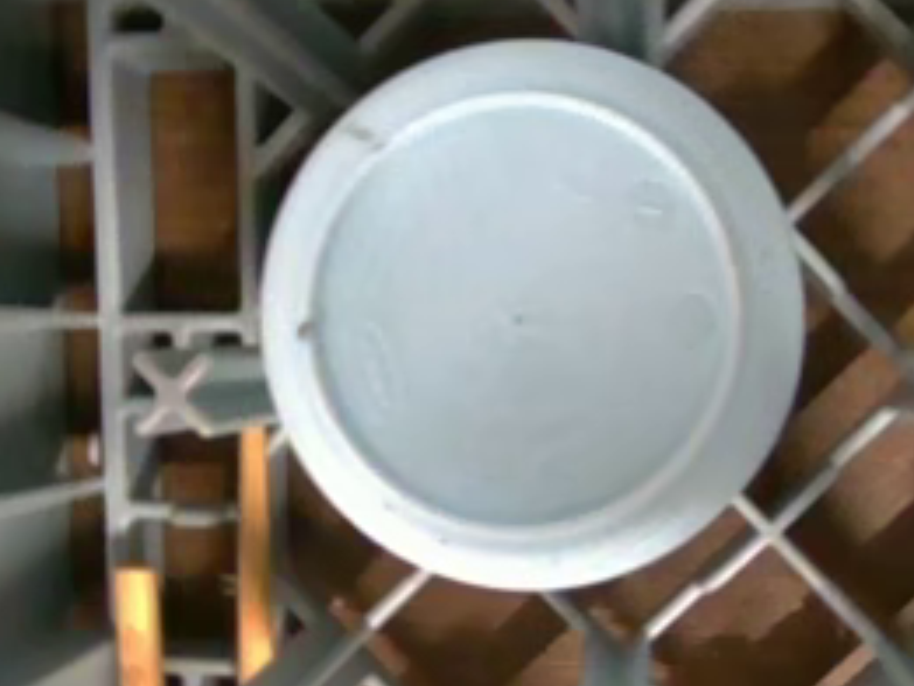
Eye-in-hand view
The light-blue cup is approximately 2 inches in width.
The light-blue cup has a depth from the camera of 5 inches.
